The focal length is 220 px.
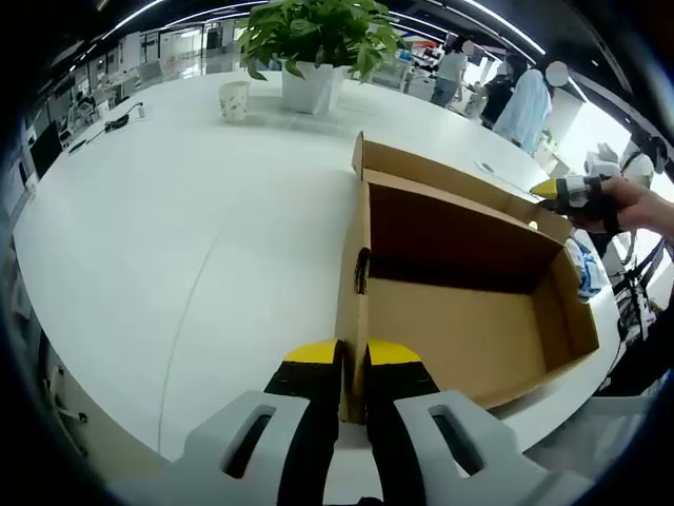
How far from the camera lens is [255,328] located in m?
0.163

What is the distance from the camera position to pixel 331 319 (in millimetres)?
181

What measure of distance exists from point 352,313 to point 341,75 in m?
0.488

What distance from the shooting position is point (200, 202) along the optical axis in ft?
0.751

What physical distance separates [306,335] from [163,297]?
0.469ft

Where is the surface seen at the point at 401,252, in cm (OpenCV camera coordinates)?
(5.2, 0.7, 20.7)

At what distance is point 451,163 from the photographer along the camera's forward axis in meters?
0.426

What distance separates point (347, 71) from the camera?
1.256 feet

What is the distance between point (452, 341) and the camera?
0.178 metres

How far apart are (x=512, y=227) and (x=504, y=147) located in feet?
2.968

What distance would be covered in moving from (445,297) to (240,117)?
47.4 centimetres

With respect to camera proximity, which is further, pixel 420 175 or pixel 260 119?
pixel 260 119

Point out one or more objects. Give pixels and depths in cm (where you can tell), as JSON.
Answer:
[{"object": "potted plant", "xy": [316, 42]}, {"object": "open brown cardboard shoe box", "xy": [463, 316], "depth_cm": 19.6}, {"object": "paper cup", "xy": [234, 100], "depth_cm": 32.8}, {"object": "white table", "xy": [158, 242], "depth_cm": 18.3}]

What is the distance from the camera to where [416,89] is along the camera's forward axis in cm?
238.1

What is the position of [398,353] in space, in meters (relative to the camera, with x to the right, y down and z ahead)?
(0.024, 0.050, 0.092)

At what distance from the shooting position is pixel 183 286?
16.6 centimetres

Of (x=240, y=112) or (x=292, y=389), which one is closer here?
(x=292, y=389)

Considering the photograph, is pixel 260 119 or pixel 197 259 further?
pixel 260 119
